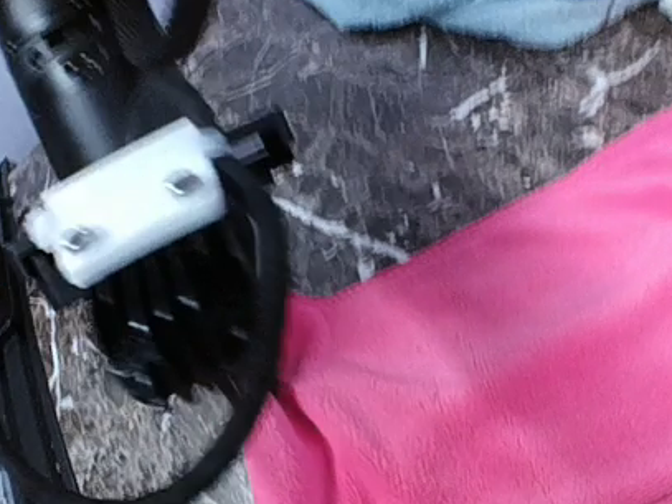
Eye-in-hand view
Input: distance from camera to the spot at pixel (527, 177) in inches?
Output: 10.0 inches
Input: Looking at this photo, would you say the spot at pixel (502, 197) is nearer to the camera than the spot at pixel (375, 476)? (yes/no)
Output: No
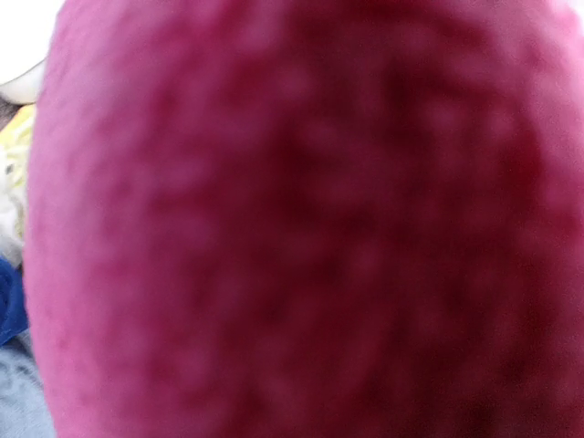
Input: distance from camera to the spot at pixel (26, 87) in inches?
Output: 9.4 inches
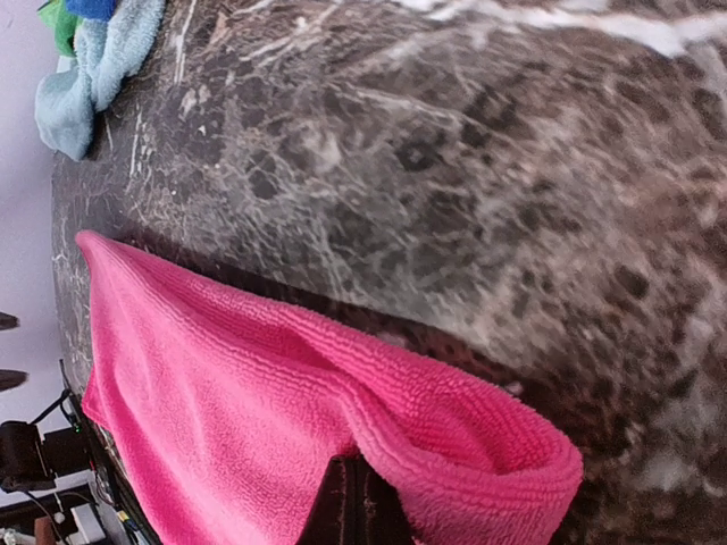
Input: distance from camera to the spot at pixel (518, 122) in inches?
Output: 2.7 inches
